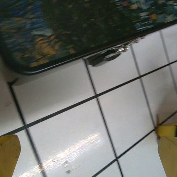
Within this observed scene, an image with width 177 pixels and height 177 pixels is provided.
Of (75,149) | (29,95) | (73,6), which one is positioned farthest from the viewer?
(75,149)

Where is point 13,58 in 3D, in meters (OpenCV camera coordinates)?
(-0.042, -0.017, 0.081)

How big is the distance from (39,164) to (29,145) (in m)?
0.026

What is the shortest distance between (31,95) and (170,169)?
0.144 meters

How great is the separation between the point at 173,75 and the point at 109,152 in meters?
0.219

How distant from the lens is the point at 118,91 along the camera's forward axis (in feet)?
0.758

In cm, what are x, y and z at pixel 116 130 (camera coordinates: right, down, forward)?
(4.2, 6.4, 22.2)

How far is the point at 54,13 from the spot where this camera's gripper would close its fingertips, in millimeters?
87

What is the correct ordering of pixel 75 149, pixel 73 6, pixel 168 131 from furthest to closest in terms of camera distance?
pixel 168 131 > pixel 75 149 > pixel 73 6

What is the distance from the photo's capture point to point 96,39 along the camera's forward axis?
4.36 inches

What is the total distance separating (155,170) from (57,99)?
0.732 ft

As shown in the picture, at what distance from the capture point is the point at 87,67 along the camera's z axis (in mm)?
205

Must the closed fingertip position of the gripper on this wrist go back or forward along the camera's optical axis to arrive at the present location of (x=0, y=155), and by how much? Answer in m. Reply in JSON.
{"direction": "back", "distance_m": 0.019}

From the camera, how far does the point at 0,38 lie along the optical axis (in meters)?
0.078

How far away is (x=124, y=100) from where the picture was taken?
23.6 cm

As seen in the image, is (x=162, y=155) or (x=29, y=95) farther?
(x=29, y=95)

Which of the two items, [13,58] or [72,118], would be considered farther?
[72,118]

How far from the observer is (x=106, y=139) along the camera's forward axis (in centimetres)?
21.2

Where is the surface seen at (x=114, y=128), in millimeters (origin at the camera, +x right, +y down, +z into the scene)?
(40, 61, 221)

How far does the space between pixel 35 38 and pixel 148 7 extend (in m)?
0.123

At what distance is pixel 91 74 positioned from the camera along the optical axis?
0.683 ft

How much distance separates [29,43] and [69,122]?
122 mm

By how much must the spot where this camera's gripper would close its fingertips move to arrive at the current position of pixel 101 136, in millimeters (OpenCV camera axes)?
(18, 34, 114)

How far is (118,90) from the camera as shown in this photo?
9.11 inches

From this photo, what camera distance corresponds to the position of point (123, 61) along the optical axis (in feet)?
0.793

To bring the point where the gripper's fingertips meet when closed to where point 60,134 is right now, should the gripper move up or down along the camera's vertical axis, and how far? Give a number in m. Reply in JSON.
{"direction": "down", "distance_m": 0.021}

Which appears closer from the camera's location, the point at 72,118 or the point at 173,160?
the point at 173,160
